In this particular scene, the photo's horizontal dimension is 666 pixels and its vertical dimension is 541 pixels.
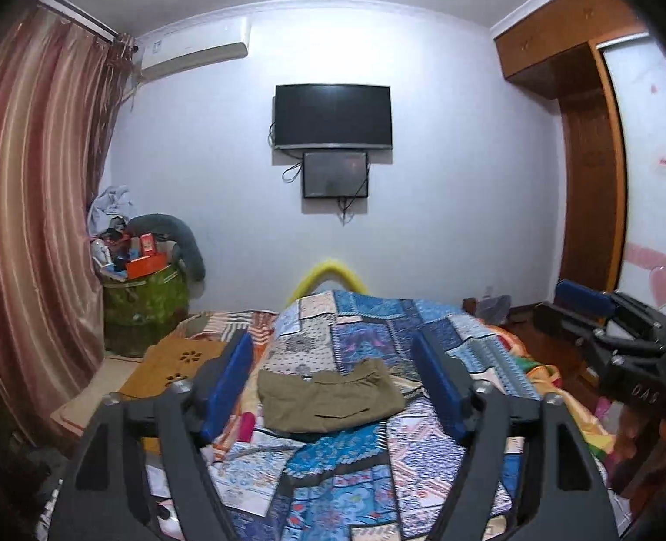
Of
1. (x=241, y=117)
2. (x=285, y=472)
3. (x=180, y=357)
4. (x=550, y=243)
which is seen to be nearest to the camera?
(x=285, y=472)

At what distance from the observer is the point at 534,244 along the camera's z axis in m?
1.884

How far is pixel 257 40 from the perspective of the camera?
4.237ft

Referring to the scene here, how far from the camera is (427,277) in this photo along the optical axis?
185.3cm

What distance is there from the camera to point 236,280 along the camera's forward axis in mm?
1727

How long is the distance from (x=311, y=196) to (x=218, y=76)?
3.671ft

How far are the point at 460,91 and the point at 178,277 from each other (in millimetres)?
2379

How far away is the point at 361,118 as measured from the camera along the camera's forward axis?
1.457 meters

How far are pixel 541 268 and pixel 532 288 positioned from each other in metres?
0.212

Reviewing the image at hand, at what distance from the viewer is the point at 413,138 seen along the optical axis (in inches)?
62.11

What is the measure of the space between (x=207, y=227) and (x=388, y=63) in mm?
1681

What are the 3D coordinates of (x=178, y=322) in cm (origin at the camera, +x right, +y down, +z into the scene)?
(-97.2, 33.3, 146.4)

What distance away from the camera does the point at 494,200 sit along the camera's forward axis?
1.741m

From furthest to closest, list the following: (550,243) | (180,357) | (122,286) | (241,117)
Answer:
(550,243)
(241,117)
(122,286)
(180,357)

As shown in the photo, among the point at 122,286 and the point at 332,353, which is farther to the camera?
the point at 122,286

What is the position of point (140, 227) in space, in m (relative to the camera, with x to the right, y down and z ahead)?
(-1.207, -0.260, 1.349)

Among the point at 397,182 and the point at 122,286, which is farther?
the point at 397,182

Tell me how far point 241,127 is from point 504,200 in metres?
1.997

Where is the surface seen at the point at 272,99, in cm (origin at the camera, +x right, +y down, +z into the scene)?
(-38.8, -109.6, 143.8)

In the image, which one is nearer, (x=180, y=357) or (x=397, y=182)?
(x=180, y=357)

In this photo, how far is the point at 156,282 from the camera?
127.2 centimetres

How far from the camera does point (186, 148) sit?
4.814 ft

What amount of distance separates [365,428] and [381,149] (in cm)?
157.4
